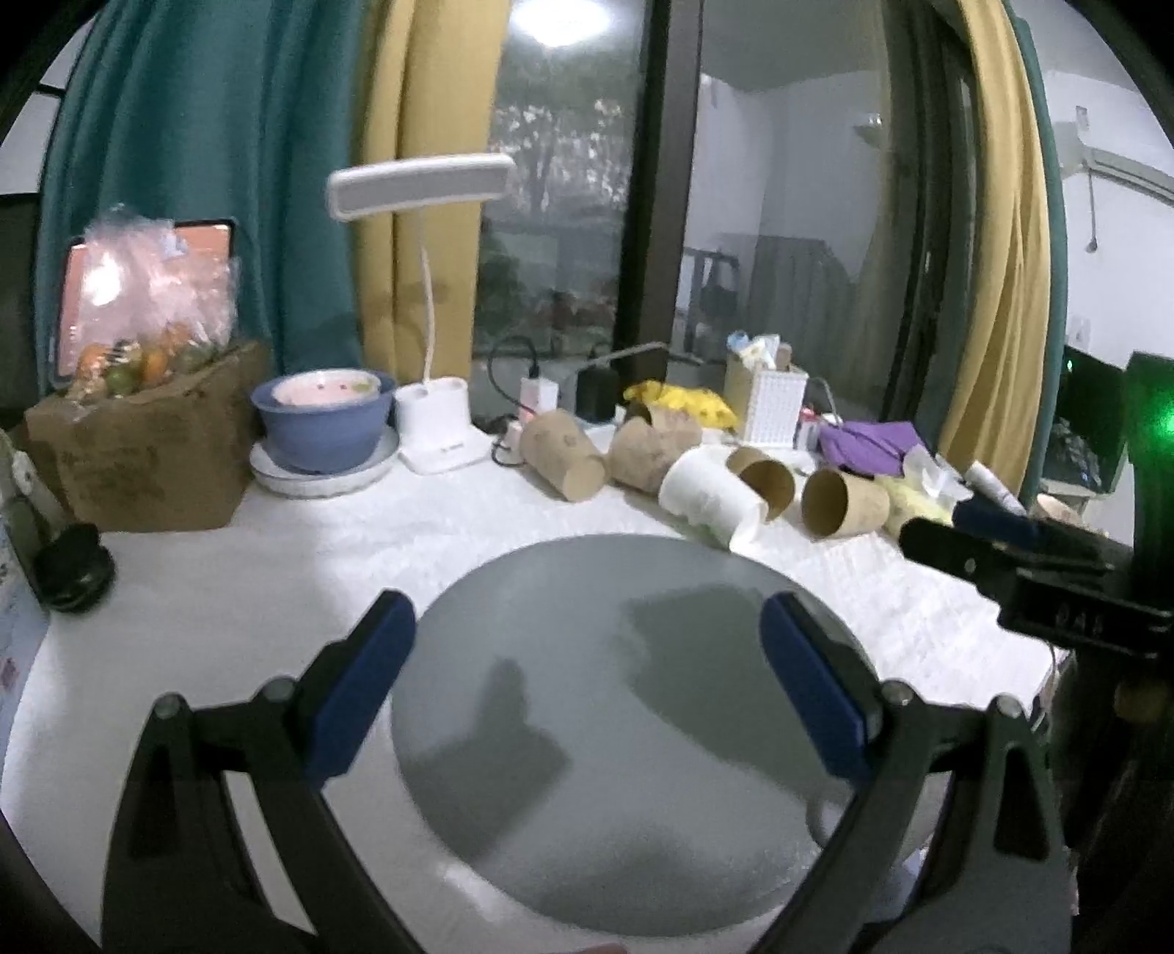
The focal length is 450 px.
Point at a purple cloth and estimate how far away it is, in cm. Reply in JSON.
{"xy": [862, 448], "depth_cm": 56.5}
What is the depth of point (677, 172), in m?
0.550
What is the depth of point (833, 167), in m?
0.679
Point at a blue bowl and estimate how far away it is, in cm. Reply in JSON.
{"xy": [303, 439], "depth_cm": 36.9}
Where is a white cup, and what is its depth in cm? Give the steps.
Location: (698, 488)
Edge pixels: (670, 469), (760, 526)
Apparent size = √((760 - 670)² + (526 - 469)²) = 107 px
True size ≈ 9.7 cm
Depth = focal length · true size / apparent size = 450 · 9.7 / 107 = 40.8 cm
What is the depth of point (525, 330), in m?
0.665
